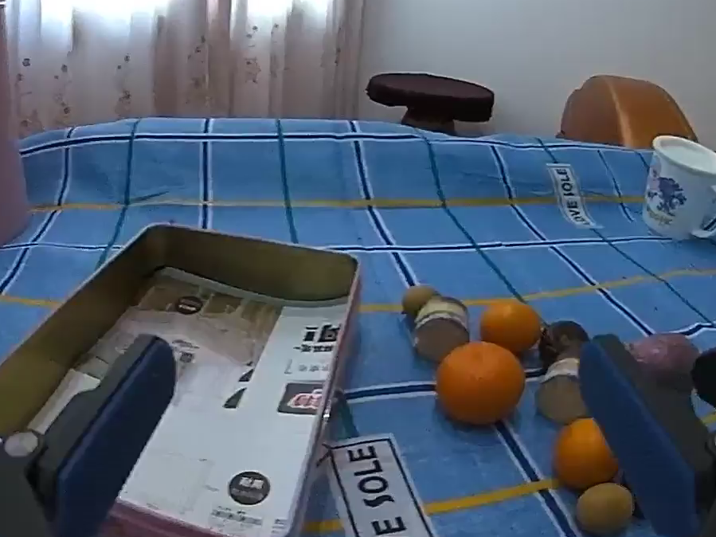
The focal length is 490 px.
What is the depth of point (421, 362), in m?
0.280
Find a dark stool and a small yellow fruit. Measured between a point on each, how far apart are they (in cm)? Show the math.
Dark stool: pixel (435, 102), depth ≈ 213.1 cm
Small yellow fruit: pixel (603, 512), depth ≈ 16.3 cm
Offset across the image ≈ 59.6 cm
Depth offset = 213.1 − 16.3 = 196.8 cm
Total distance = √(offset across the image² + depth offset²) = √(59.6² + 196.8²) = 205.6 cm
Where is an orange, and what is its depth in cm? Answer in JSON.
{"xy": [479, 376], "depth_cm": 22.9}
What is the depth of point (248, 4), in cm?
163.5
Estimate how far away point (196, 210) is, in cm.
42.1
